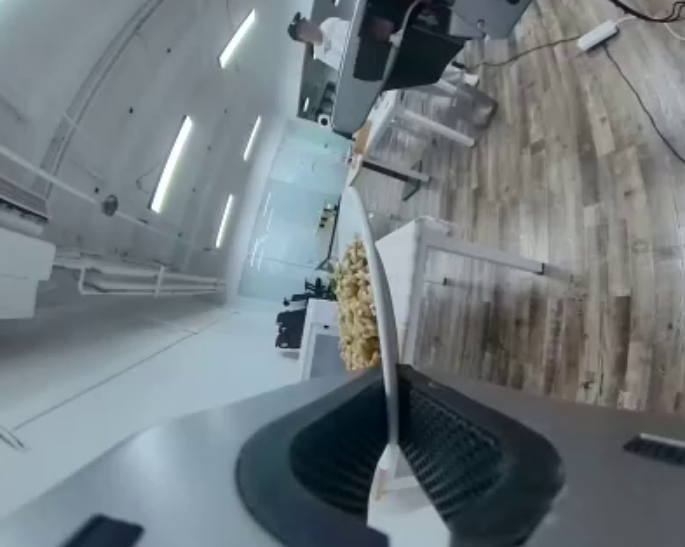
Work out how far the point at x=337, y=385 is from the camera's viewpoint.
Close to 9.5 centimetres.
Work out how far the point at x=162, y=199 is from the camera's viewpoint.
Close to 270.8 centimetres.
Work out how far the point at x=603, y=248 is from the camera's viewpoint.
Close to 73.7 centimetres.
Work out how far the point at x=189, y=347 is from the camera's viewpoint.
Close to 244.2 centimetres.
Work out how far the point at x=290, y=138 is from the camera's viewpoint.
Close to 564.1 centimetres.
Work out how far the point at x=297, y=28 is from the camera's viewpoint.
Close to 175.2 centimetres.
